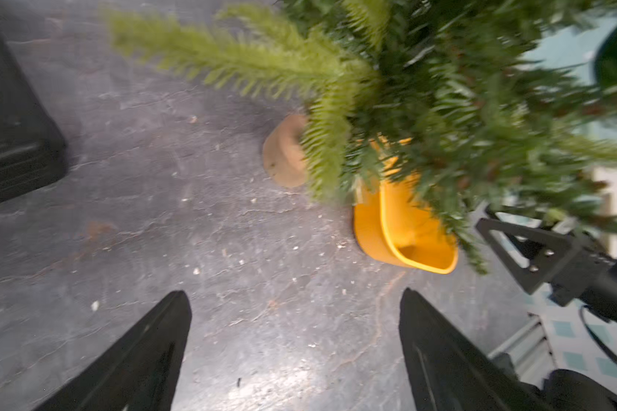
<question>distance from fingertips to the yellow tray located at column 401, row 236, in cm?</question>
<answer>Around 37.9 centimetres to the yellow tray located at column 401, row 236.</answer>
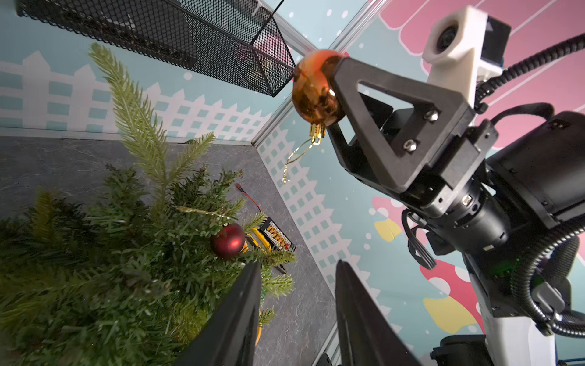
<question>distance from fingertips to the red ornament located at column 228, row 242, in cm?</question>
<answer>Around 8.1 centimetres to the red ornament located at column 228, row 242.</answer>
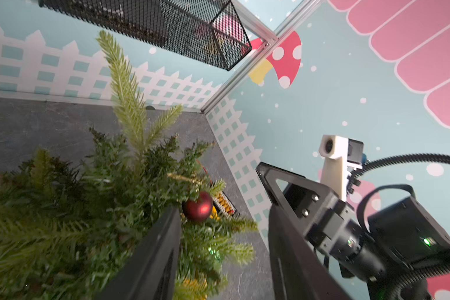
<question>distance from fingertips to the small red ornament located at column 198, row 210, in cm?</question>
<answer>Around 7.3 centimetres to the small red ornament located at column 198, row 210.</answer>
